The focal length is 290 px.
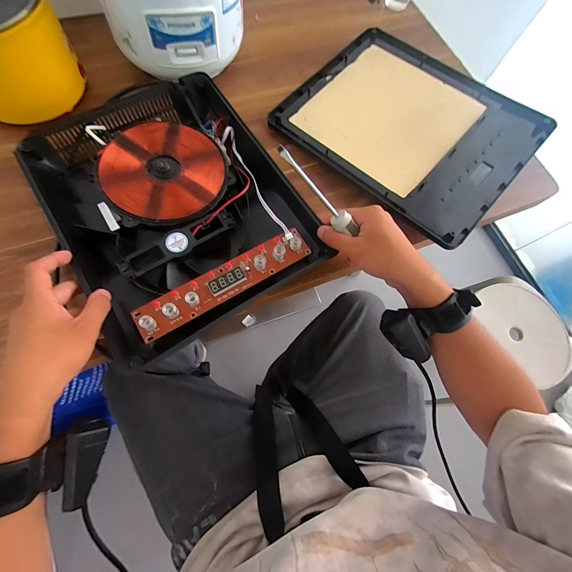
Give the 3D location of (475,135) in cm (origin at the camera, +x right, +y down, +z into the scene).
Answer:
(29.4, -23.5, 46.1)

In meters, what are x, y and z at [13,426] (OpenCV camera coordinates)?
(-0.206, 0.106, 0.217)

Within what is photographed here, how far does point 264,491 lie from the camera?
41.0 cm

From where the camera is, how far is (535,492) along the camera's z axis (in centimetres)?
27.0

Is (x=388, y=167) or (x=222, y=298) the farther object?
(x=388, y=167)

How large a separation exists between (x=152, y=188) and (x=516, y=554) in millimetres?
510

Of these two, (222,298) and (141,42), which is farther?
(141,42)

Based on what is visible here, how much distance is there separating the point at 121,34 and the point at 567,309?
5.479ft

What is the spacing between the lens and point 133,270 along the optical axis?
331 mm

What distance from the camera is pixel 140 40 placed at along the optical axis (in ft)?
1.343

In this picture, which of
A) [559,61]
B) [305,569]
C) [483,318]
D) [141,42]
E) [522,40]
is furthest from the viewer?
[522,40]

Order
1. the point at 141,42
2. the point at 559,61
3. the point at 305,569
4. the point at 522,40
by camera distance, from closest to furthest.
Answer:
the point at 305,569 → the point at 141,42 → the point at 559,61 → the point at 522,40

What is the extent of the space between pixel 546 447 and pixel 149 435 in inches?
20.01

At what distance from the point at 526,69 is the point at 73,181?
1.616m

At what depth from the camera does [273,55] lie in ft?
1.749

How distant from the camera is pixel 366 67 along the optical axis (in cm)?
50.5

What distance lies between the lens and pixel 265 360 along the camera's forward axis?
1.103m

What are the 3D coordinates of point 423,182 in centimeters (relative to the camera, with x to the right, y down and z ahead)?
(19.9, -15.1, 43.0)

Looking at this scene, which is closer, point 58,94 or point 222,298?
point 222,298

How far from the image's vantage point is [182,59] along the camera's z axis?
0.431 meters

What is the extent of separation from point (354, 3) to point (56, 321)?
2.740 ft

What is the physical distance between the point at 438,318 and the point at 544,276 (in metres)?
1.310

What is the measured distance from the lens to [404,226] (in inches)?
16.41
